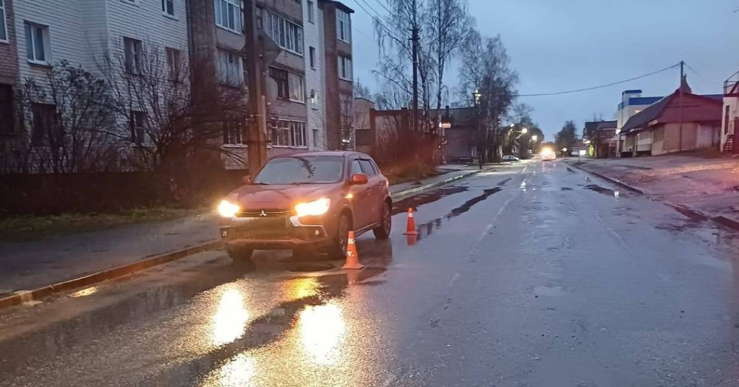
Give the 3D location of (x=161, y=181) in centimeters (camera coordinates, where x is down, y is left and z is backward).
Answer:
(-35, 616, -1752)

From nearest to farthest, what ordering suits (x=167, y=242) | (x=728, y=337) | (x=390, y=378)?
1. (x=390, y=378)
2. (x=728, y=337)
3. (x=167, y=242)

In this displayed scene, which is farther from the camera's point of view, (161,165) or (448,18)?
(448,18)

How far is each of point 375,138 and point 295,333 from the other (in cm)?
3605

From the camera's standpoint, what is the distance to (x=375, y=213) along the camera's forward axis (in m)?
11.5

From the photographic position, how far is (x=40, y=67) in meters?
21.7

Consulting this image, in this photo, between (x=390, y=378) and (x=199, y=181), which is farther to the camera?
(x=199, y=181)

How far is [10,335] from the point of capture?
19.7ft

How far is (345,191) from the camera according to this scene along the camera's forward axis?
9.99 m

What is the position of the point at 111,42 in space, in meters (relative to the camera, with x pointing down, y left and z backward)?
(-5.91, 10.05, -23.12)

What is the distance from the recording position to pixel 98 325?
619cm

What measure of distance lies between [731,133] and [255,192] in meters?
41.8

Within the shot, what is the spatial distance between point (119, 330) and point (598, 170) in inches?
1554

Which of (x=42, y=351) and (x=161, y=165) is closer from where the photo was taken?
(x=42, y=351)

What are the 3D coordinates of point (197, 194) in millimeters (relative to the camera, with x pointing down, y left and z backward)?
(38, 5339, -18453)

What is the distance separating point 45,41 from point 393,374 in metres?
22.5

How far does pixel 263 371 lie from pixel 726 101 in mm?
48286

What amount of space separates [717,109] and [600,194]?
138 feet

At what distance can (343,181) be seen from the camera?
1012cm

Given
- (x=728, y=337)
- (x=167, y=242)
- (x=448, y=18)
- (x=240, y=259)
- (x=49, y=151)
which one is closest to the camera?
(x=728, y=337)

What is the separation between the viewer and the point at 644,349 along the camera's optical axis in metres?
4.98

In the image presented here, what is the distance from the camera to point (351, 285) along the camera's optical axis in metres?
7.78

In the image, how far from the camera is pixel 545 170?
48.9m
